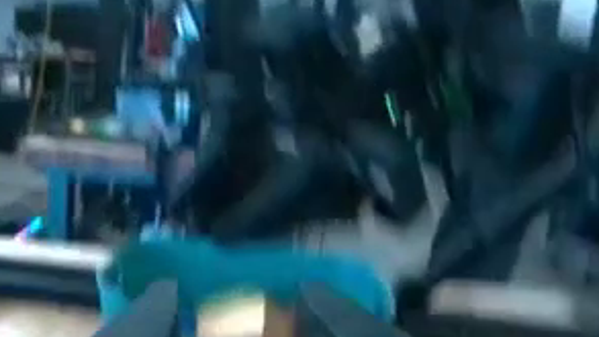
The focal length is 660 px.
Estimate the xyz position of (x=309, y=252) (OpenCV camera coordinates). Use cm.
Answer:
(0.6, 6.9, 54.8)

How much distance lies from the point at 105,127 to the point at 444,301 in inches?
54.28

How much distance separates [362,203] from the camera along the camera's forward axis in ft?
1.213

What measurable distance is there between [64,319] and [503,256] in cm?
37.4

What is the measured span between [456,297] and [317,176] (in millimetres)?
367

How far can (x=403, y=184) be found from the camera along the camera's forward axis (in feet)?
1.166

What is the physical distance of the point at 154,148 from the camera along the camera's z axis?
61.56 inches

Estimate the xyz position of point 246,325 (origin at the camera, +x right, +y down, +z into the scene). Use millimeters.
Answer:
(-38, 112, 467)

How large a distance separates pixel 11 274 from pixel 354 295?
0.320 metres

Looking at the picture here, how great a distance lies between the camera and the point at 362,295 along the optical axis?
530 mm

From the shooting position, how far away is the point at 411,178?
35.4 cm

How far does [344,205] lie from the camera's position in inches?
14.65

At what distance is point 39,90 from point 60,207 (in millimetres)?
3283

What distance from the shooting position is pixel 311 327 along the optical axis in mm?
94

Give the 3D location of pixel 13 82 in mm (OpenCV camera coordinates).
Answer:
(-2051, -624, 4523)

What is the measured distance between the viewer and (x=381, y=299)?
19.65 inches

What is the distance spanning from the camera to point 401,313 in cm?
60.2
